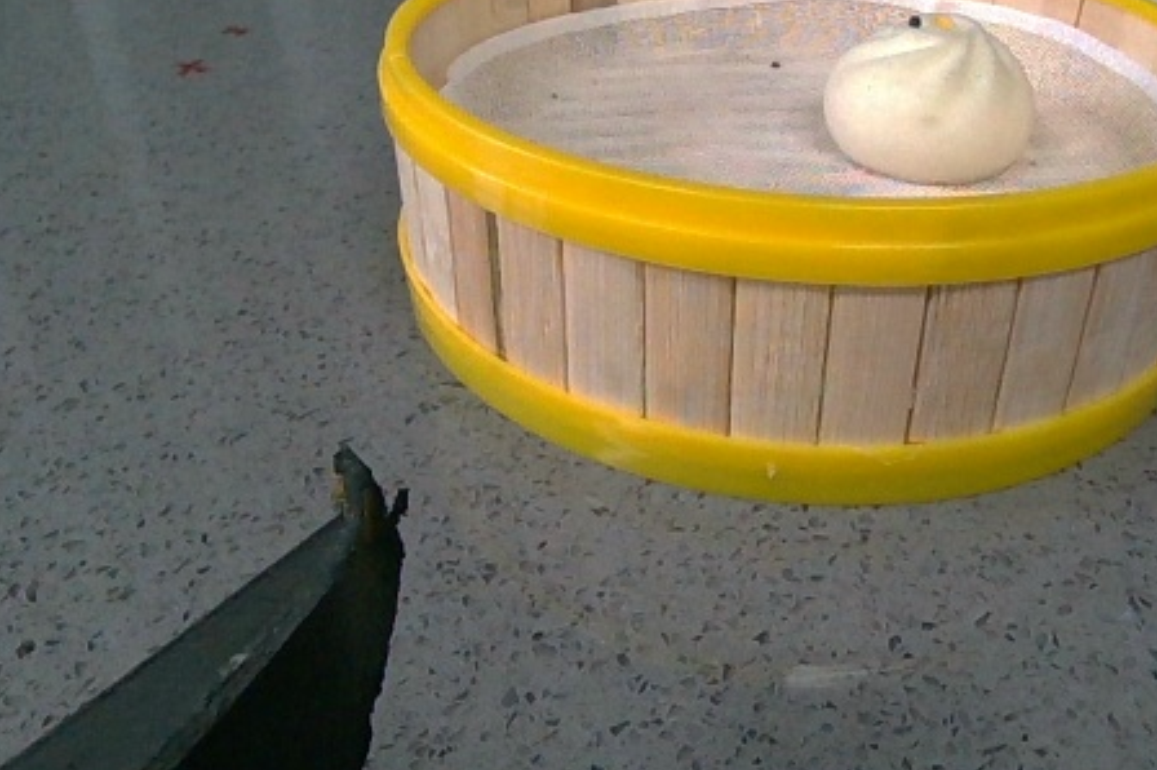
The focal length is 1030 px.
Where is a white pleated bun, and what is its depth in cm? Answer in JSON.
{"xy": [931, 104], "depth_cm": 26.7}
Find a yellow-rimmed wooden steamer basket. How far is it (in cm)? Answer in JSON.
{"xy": [807, 342], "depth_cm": 18.9}
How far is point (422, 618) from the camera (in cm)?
18.0
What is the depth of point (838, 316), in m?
0.186
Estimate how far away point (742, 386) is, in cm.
19.6
